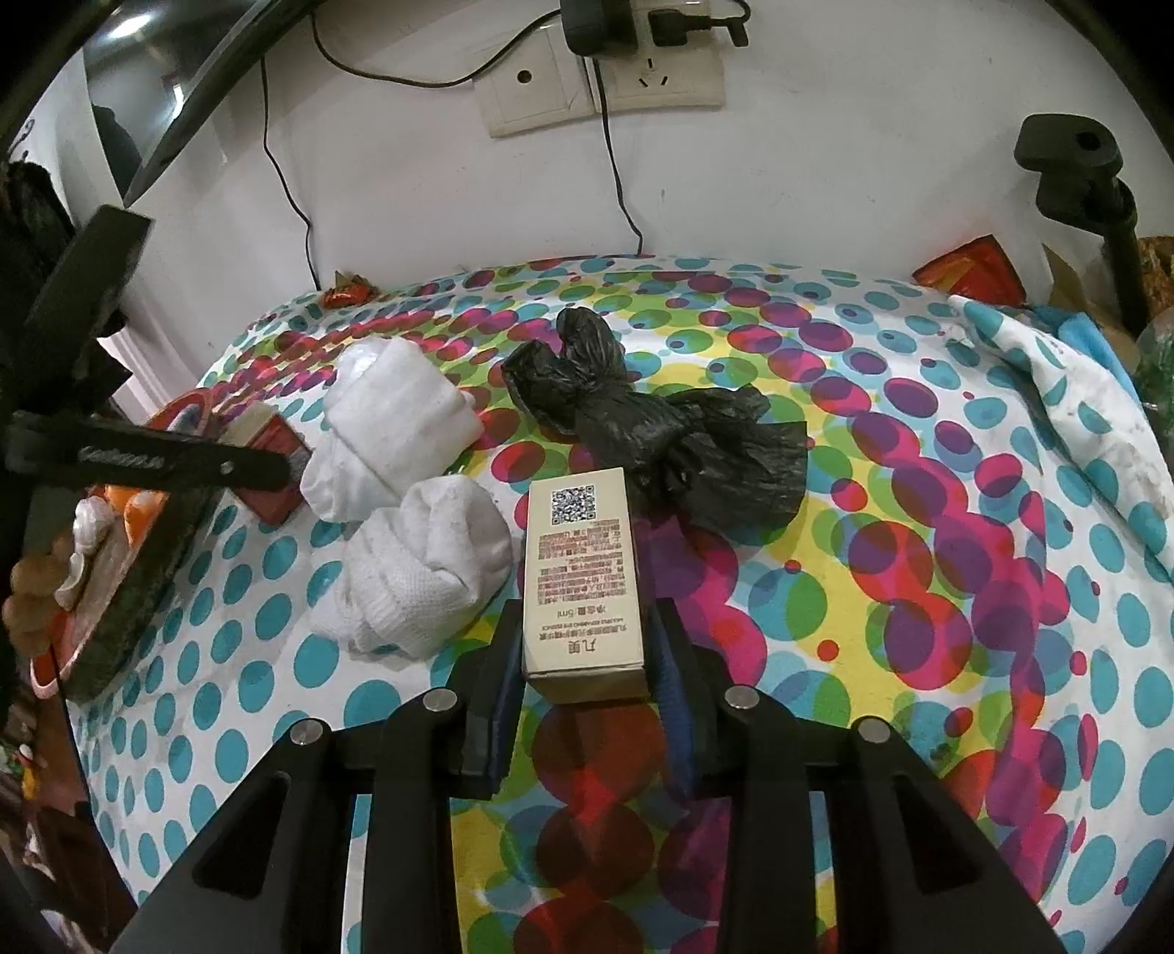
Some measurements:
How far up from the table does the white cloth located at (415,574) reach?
34 mm
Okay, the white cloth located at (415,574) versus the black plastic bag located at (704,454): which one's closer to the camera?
the white cloth
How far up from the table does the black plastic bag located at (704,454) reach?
33 mm
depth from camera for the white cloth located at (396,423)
161 mm
